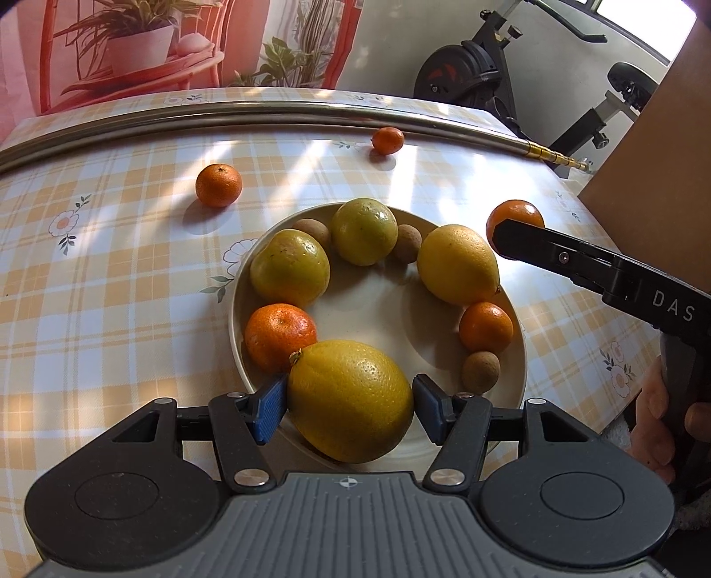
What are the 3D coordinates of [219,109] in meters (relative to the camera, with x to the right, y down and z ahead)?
(-0.138, -0.204, 0.293)

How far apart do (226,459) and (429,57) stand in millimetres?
1619

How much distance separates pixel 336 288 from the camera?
0.743ft

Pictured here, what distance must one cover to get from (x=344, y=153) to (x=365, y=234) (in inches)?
6.62

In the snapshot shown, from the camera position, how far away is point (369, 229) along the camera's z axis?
0.708ft

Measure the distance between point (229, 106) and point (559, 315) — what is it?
404mm

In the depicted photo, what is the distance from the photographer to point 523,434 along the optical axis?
7.5 cm

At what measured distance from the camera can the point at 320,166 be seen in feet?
1.016

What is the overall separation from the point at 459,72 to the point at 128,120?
4.132 feet

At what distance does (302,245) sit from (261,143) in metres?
0.198

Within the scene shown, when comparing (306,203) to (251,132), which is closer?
(306,203)

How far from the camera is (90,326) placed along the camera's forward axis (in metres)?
0.167

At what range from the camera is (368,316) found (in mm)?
221

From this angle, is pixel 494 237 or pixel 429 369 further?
pixel 429 369

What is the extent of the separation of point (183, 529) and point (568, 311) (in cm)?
35.9

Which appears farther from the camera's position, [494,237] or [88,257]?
[88,257]

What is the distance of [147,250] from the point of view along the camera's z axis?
0.208 metres

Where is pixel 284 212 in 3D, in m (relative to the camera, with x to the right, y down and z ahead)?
(-0.053, -0.073, 0.263)

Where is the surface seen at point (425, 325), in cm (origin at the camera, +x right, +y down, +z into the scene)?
(5.3, 1.7, 22.9)

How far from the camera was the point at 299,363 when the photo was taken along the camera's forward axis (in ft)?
0.445

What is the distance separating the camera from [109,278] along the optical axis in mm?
188

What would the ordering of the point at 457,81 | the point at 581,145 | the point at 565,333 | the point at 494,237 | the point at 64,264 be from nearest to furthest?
the point at 494,237 < the point at 64,264 < the point at 565,333 < the point at 581,145 < the point at 457,81

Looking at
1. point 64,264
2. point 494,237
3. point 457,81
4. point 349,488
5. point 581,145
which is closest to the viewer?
point 349,488
